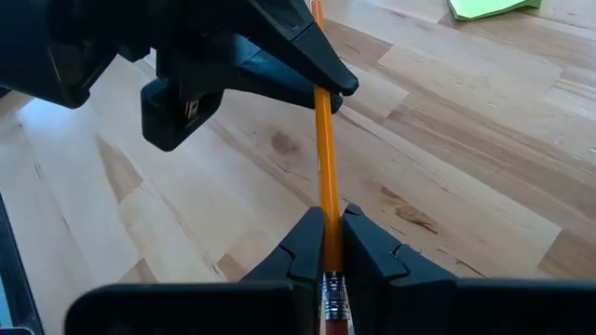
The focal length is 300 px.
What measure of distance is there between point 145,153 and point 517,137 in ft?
1.112

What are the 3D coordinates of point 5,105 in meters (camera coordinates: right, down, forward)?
(-0.441, -0.093, 0.443)

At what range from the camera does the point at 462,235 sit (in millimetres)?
202

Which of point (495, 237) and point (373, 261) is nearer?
point (373, 261)

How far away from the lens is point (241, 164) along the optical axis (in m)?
0.279

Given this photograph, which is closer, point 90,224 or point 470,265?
point 470,265

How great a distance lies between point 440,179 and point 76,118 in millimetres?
426

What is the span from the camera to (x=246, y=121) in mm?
303

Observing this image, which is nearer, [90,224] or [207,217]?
[207,217]

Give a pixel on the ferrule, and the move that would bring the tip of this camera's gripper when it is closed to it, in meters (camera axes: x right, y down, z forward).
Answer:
(332, 297), offset (-0.002, 0.020, -0.020)

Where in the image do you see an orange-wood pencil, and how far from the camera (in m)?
(324,140), 0.113 m

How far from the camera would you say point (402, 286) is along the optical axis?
0.181ft

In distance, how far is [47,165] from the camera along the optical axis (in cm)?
35.1

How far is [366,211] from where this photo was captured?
0.744ft

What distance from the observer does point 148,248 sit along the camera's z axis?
26.0 cm

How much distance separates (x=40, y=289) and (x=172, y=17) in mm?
287

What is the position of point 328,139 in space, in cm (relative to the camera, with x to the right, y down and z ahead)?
(0.9, -1.1, 11.3)

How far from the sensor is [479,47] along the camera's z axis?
0.901ft

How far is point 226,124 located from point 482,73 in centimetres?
24.1
